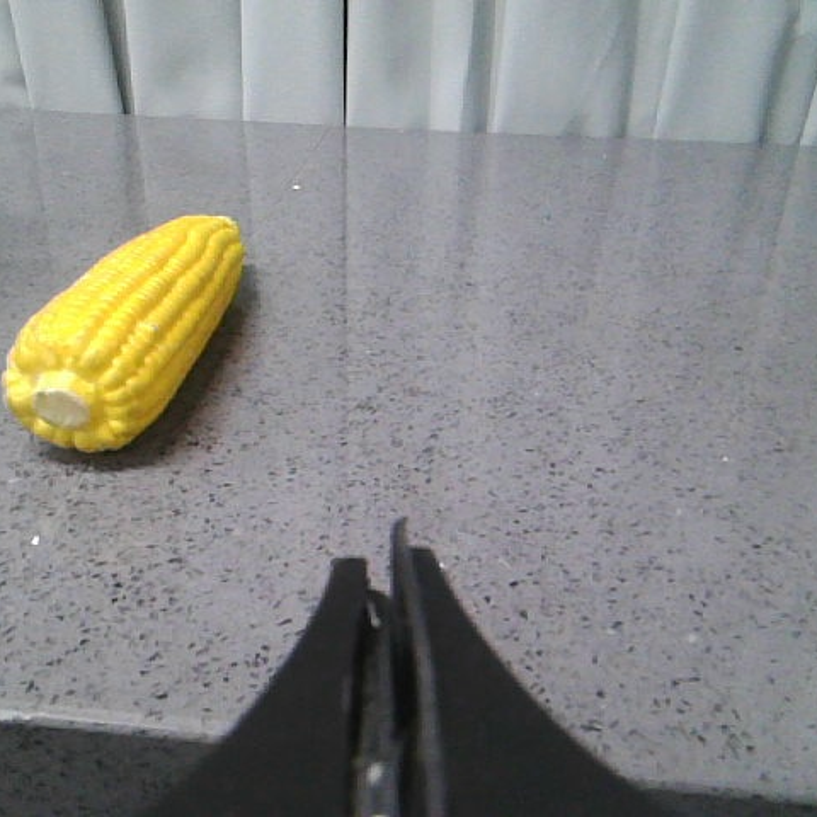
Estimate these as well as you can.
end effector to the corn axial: 5.7 inches.
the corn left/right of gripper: Left.
